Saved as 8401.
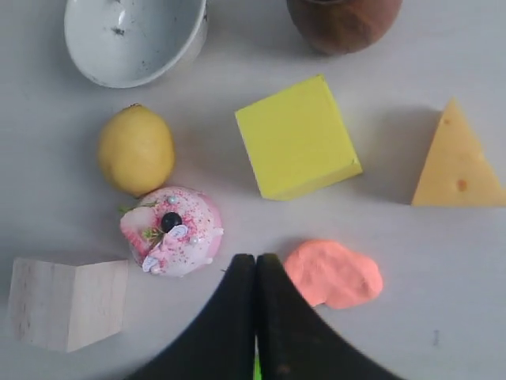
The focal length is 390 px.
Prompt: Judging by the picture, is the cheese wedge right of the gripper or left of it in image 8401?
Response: right

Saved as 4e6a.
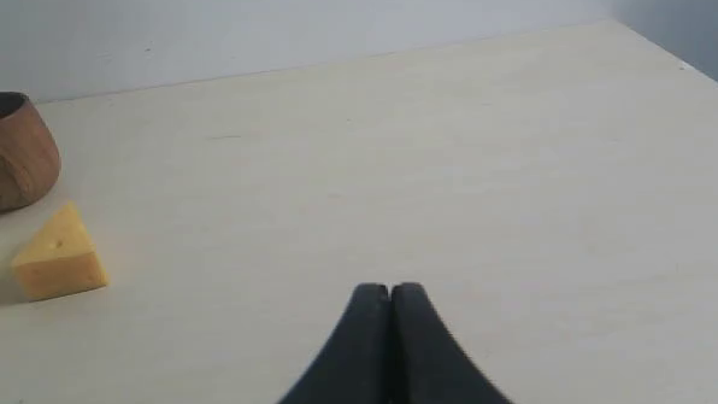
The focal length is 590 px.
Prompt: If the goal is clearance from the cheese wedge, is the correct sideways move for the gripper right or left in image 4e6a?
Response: right

